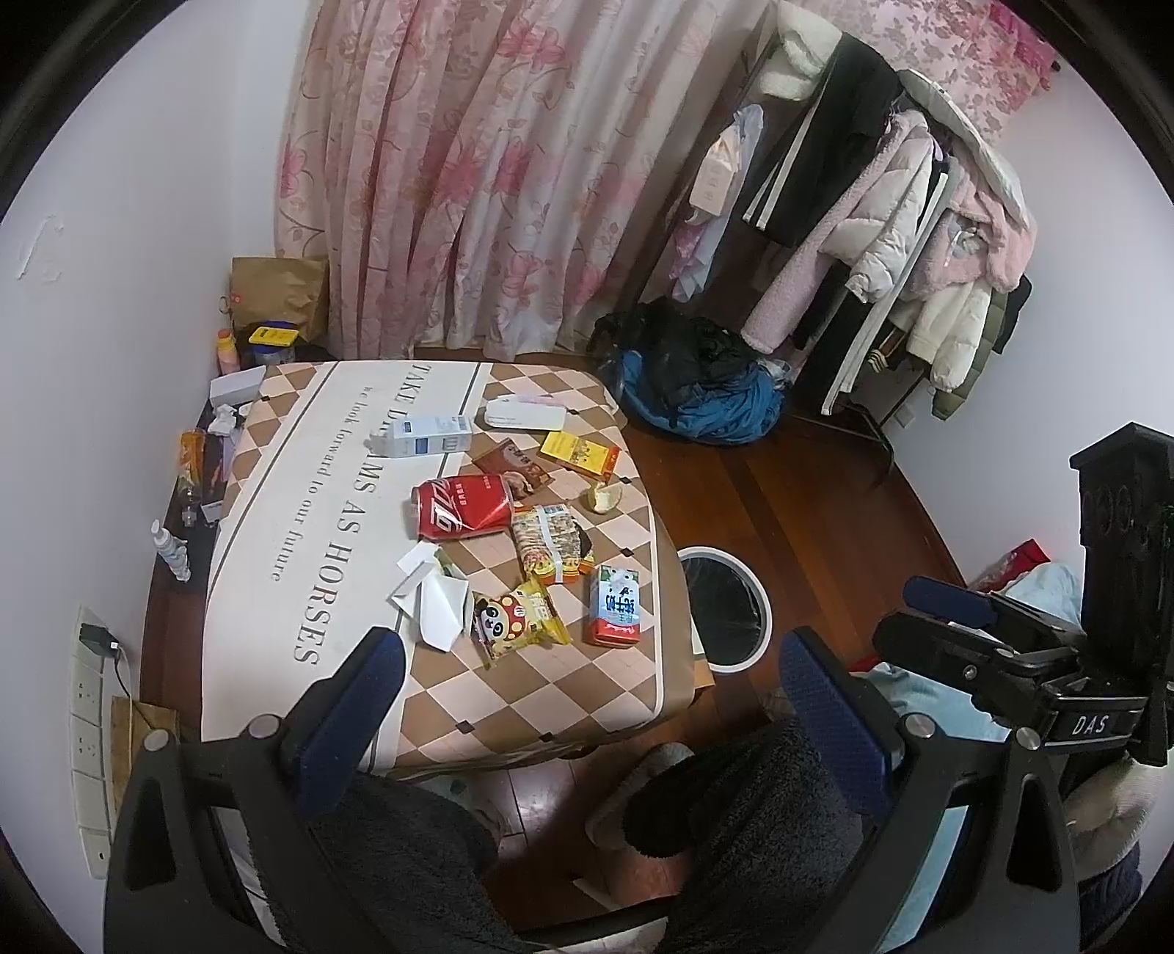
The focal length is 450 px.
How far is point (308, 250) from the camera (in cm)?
93.7
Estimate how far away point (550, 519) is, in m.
0.533
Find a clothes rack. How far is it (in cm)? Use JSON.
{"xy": [880, 205], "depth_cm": 79.1}
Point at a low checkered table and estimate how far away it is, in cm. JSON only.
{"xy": [572, 690], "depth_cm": 42.8}
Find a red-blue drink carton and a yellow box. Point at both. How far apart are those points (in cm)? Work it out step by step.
Red-blue drink carton: at (615, 605), depth ≈ 46.8 cm
Yellow box: at (580, 454), depth ≈ 61.6 cm
Difference across the image ≈ 17.8 cm
Depth difference = 61.6 - 46.8 = 14.8 cm
Straight-line distance = √(difference across the image² + depth difference²) = √(17.8² + 14.8²) = 23.1 cm
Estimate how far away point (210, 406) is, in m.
0.855
